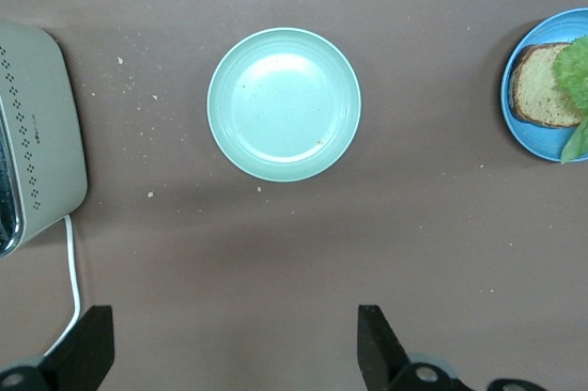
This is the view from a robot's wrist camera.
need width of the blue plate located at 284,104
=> around 19.7 cm
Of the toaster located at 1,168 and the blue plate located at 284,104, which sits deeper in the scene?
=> the blue plate
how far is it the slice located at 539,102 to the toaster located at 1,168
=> around 63.0 cm
